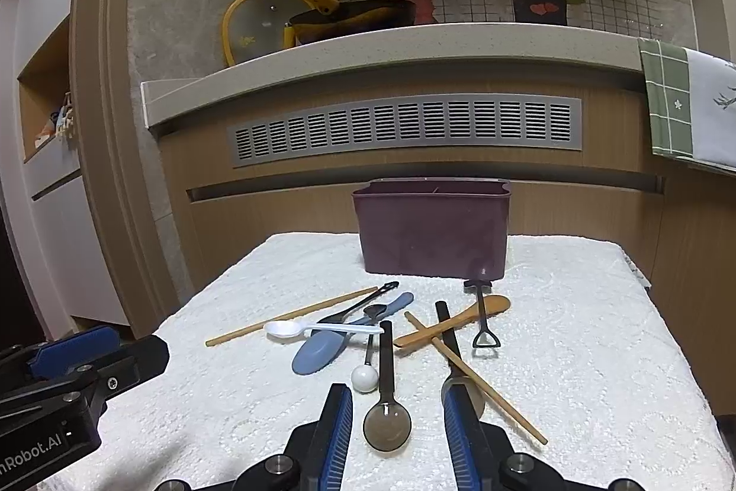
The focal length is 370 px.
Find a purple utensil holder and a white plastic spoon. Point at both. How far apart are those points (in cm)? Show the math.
Purple utensil holder: at (420, 225), depth ~ 42.1 cm
White plastic spoon: at (291, 327), depth ~ 35.9 cm
Offset across the image ~ 17.7 cm
Depth offset = 42.1 - 35.9 = 6.2 cm
Straight-line distance = sqrt(offset across the image**2 + depth offset**2) = sqrt(17.7**2 + 6.2**2) = 18.8 cm
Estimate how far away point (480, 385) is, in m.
0.265
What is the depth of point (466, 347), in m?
0.324
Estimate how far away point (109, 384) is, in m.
0.107
